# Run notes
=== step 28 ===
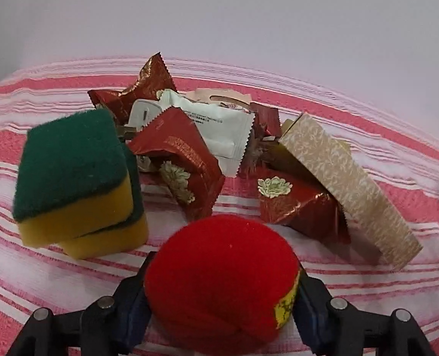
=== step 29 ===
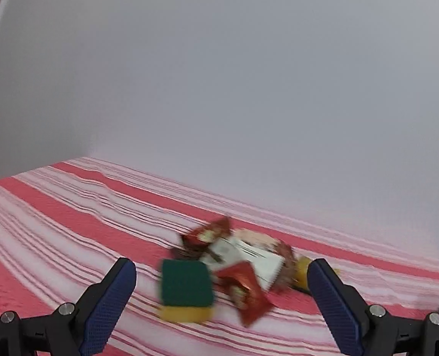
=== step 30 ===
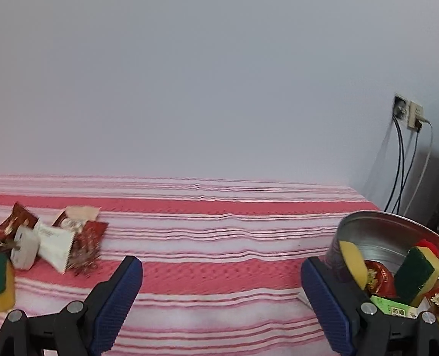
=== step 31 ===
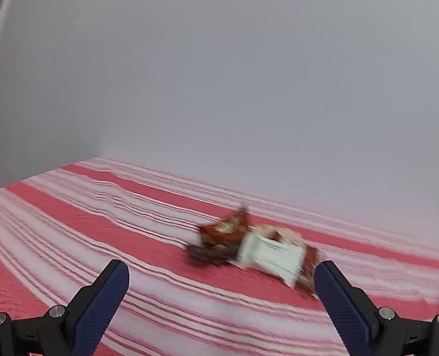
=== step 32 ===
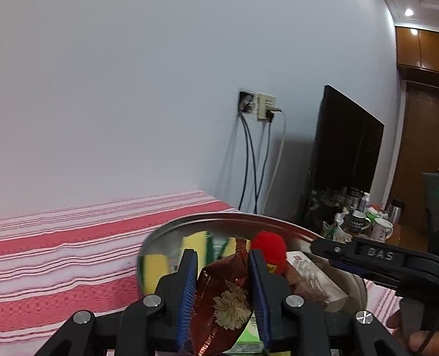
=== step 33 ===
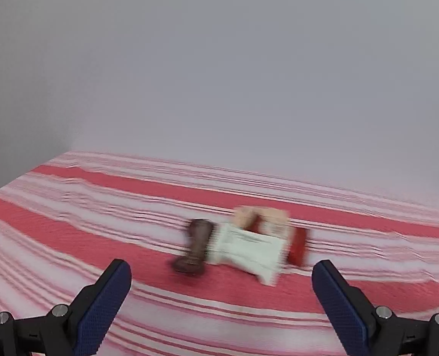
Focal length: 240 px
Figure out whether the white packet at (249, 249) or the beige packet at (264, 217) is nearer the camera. the white packet
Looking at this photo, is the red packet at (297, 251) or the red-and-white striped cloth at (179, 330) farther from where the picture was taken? the red packet
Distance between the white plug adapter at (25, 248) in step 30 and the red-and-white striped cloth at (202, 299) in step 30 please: ~0.218 m
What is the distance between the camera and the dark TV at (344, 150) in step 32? ~0.840 m
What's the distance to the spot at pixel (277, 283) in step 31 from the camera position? ~0.257 m
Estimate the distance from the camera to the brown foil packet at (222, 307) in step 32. ~0.105 m
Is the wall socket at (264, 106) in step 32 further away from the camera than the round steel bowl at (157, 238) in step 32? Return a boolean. true
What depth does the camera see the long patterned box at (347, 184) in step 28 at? ~0.114 m
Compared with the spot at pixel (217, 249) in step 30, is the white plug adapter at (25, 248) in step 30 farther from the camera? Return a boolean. false
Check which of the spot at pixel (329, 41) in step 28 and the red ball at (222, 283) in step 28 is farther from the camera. the spot at pixel (329, 41) in step 28
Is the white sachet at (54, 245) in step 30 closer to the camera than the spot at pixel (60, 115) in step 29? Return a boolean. true
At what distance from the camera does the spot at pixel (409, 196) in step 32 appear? ~2.358 m
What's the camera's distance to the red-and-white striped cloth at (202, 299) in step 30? ~0.218 m
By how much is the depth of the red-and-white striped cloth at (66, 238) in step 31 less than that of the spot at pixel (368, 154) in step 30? 0.324 m
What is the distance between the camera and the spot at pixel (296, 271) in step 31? ~0.262 m
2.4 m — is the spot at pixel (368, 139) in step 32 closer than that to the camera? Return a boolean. true
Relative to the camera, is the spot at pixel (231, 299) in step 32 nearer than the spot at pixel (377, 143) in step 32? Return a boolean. true
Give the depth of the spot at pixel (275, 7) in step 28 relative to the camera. ~0.312 m
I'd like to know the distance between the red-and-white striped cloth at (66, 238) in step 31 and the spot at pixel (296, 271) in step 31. ~0.301 m
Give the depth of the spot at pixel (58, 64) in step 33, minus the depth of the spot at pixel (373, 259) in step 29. 0.129 m
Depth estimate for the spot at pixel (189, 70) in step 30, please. ~0.430 m
